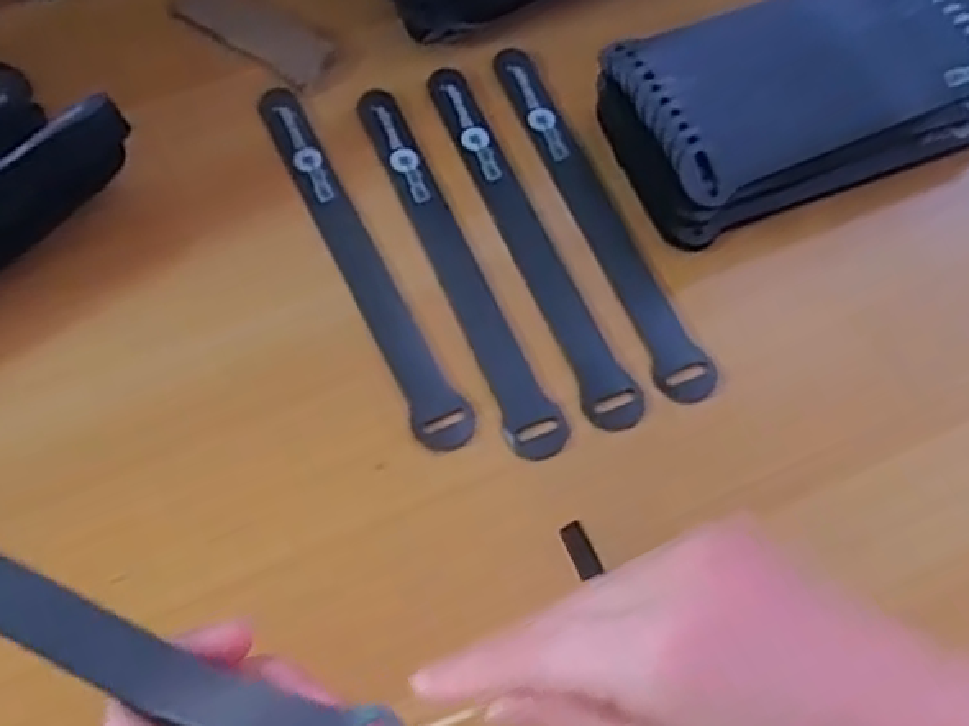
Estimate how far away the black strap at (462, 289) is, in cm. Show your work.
Edge pixels: (368, 92), (549, 456)
Physical span ~ 18.5 cm
Span in the image = sqrt((549 - 368)**2 + (456 - 92)**2) = 407 px
Focal length ~ 960 px
Distance = focal length * physical span / span in the image = 960 * 18.5 / 407 = 43.6 cm
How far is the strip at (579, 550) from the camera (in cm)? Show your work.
Edge pixels: (567, 523), (594, 577)
Physical span ~ 2.5 cm
Span in the image = sqrt((594 - 567)**2 + (577 - 523)**2) = 60 px
Distance = focal length * physical span / span in the image = 960 * 2.5 / 60 = 40.0 cm
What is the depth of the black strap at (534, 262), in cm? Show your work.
Edge pixels: (431, 78), (627, 429)
Physical span ~ 18.5 cm
Span in the image = sqrt((627 - 431)**2 + (429 - 78)**2) = 402 px
Distance = focal length * physical span / span in the image = 960 * 18.5 / 402 = 44.2 cm
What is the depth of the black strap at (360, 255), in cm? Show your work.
Edge pixels: (261, 99), (459, 448)
Physical span ~ 18.3 cm
Span in the image = sqrt((459 - 261)**2 + (448 - 99)**2) = 401 px
Distance = focal length * physical span / span in the image = 960 * 18.3 / 401 = 43.8 cm
